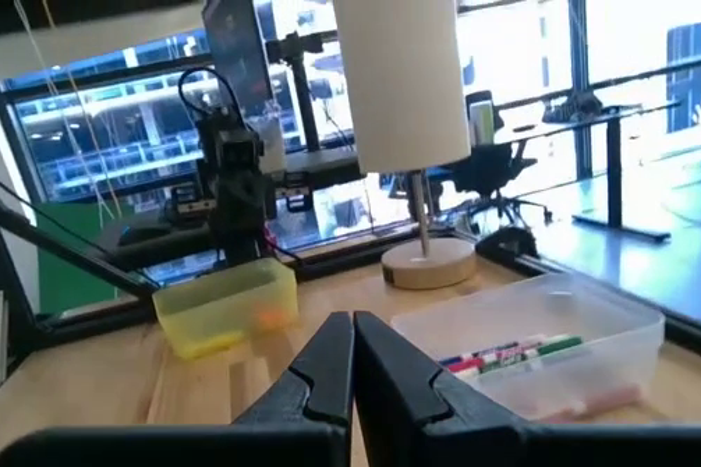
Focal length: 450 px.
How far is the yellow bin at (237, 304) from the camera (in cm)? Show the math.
Real span ≈ 17.5 cm
Opposite edges: (164, 327), (295, 287)
Apparent span = √((295 − 164)² + (327 − 287)²) = 137 px
Distance from the camera = focal length × real span ÷ apparent span = 450 × 17.5 ÷ 137 = 57.5 cm
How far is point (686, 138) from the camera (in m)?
4.038
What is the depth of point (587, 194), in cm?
386.3
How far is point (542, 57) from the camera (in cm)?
380.4
